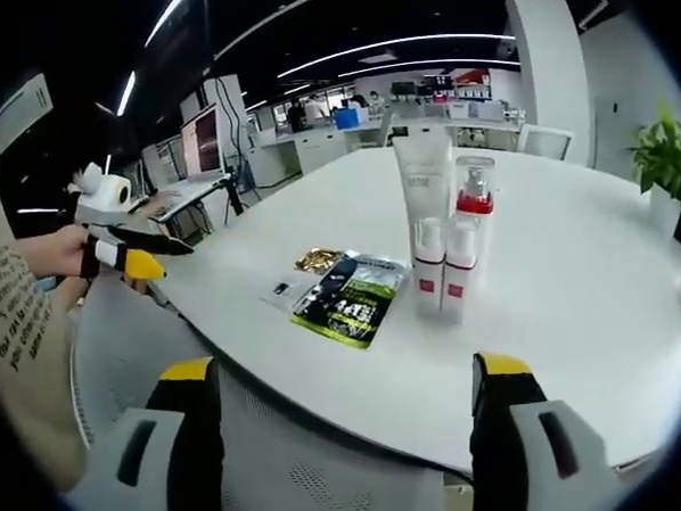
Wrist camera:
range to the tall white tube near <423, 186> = 228 millimeters
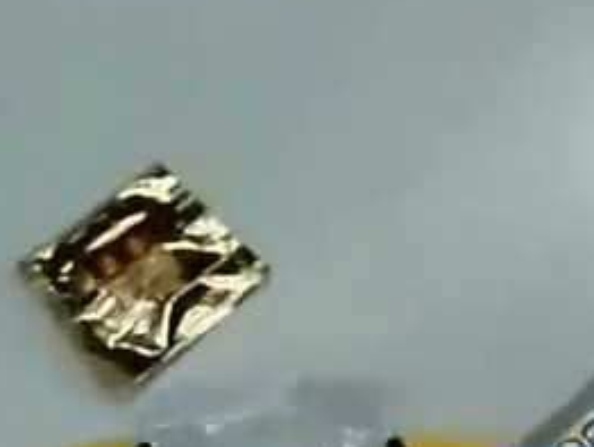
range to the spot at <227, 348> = 138 millimeters
